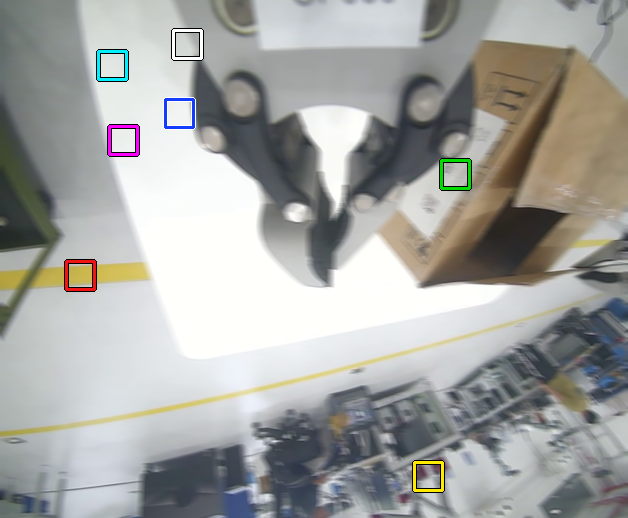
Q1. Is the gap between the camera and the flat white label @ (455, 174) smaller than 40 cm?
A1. yes

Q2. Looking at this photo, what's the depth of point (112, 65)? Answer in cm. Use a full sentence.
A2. The distance from the camera to point (112, 65) is 20.4 cm.

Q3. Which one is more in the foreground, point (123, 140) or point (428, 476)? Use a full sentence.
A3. Comparing point (123, 140) and point (428, 476), the smaller distance from the camera belongs to point (123, 140).

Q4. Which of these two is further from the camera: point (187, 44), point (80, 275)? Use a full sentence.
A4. Of point (187, 44) and point (80, 275), the one farther from the camera is point (80, 275).

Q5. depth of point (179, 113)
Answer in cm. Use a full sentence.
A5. Point (179, 113) has a depth from the camera of 24.3 cm.

